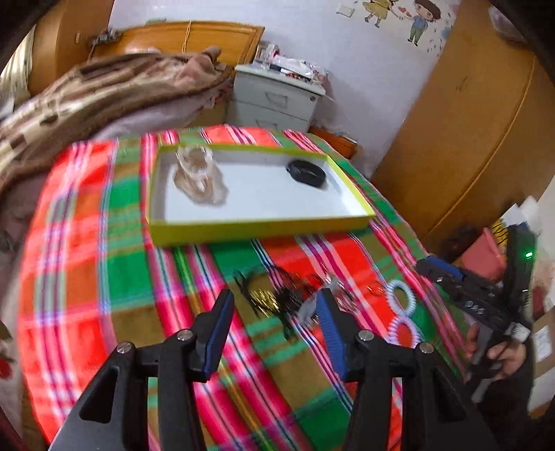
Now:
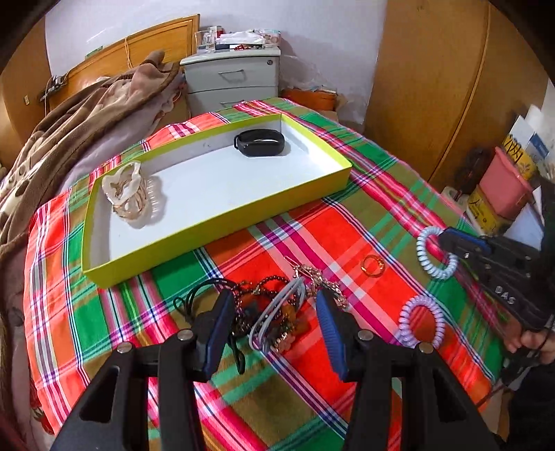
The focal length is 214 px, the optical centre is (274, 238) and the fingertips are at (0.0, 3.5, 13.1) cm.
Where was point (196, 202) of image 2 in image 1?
[254, 203]
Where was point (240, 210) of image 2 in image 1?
[290, 222]
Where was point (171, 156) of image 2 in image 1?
[231, 156]
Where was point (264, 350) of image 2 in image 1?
[299, 327]
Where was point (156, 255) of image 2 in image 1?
[216, 233]
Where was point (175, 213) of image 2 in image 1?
[236, 205]
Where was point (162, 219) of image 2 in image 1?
[223, 206]
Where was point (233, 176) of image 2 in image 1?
[284, 193]
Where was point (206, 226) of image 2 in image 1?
[263, 225]
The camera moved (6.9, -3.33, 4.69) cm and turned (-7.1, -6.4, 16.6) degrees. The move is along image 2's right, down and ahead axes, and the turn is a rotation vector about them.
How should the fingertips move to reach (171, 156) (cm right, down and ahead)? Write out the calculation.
In image 1: (231, 156)
Lens distortion: too large to triangulate
Depth by eye ≈ 24.2 cm
Right of the camera ≈ -13.5 cm
Down from the camera ≈ -10.8 cm
From the fingertips = (right, down, depth) - fingertips = (-13.5, -10.8, 24.2) - (0.0, 3.5, 13.1) = (-13.5, -14.3, 11.1) cm
Is that point where the fingertips would close? no
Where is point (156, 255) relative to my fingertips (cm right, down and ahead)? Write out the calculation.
In image 1: (216, 233)
Lens distortion: too large to triangulate
Depth by eye ≈ 15.6 cm
Right of the camera ≈ -9.7 cm
Down from the camera ≈ 1.3 cm
From the fingertips = (right, down, depth) - fingertips = (-9.7, 1.3, 15.6) - (0.0, 3.5, 13.1) = (-9.7, -2.2, 2.5) cm
Is that point where the fingertips would close? no
